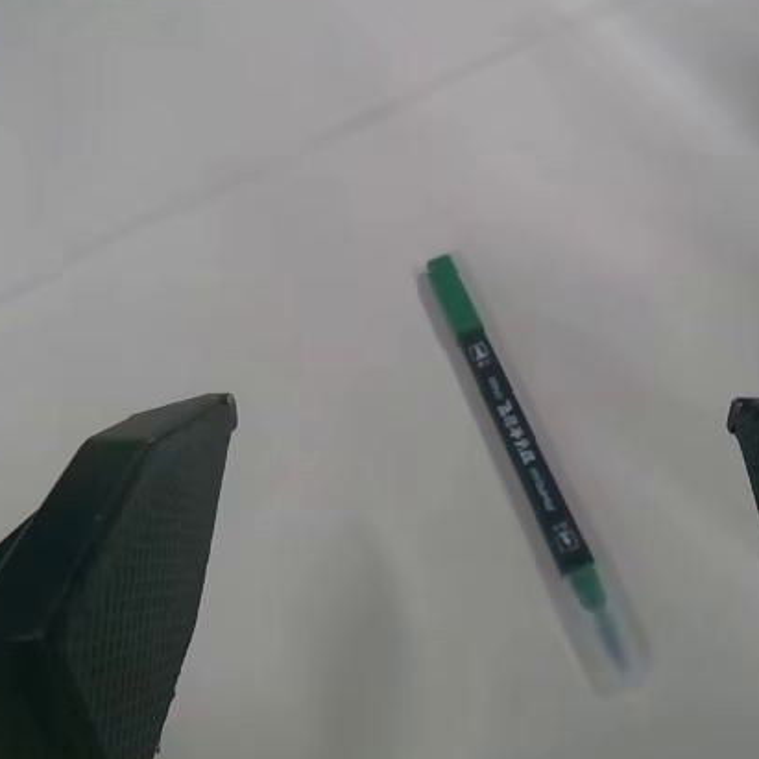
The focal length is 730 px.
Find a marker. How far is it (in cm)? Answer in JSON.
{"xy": [571, 554], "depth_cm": 20.2}
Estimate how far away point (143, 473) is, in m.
0.071
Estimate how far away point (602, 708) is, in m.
0.178
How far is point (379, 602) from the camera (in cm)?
20.1
